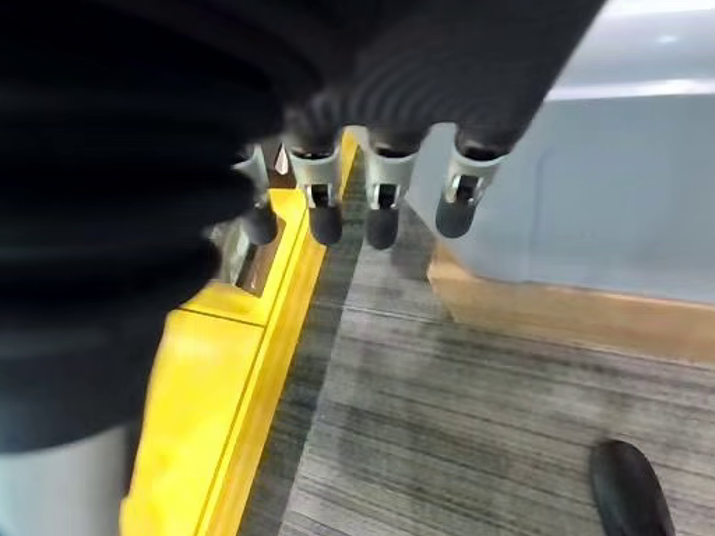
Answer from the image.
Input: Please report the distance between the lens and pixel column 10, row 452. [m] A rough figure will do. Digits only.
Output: 0.05
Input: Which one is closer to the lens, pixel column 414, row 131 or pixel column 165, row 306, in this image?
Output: pixel column 165, row 306
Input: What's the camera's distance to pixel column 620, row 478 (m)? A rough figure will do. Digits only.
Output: 0.49
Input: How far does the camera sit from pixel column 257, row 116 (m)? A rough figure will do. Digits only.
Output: 0.06
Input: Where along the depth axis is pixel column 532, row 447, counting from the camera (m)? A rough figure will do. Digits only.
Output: 0.57
